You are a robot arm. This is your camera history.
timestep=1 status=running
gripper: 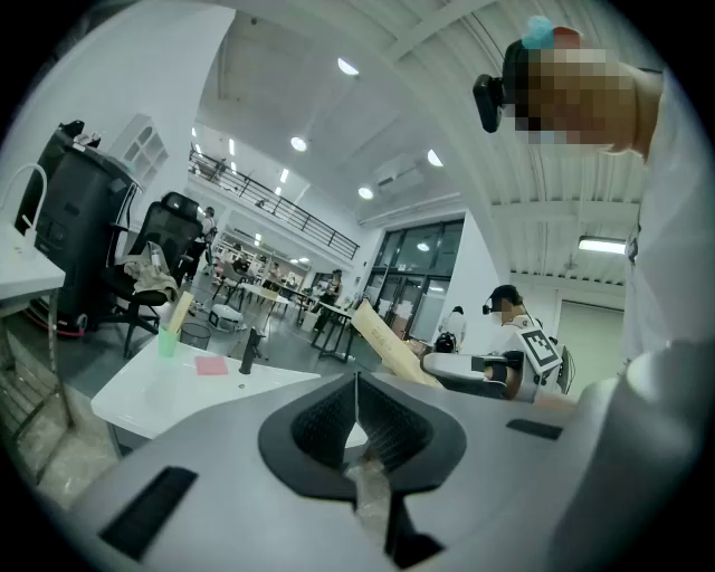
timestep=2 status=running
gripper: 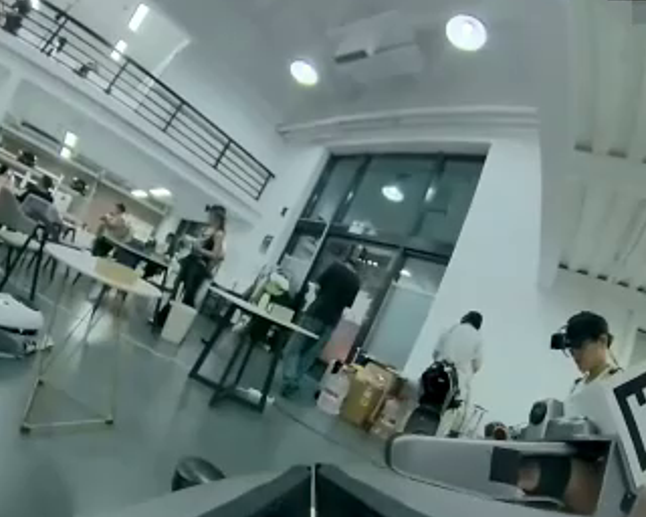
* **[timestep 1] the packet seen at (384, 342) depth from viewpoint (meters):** 0.23
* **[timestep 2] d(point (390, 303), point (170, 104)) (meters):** 5.68
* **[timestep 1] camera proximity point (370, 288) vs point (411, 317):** point (411, 317)
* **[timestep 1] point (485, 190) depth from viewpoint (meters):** 1.60
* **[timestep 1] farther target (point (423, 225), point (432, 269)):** point (423, 225)
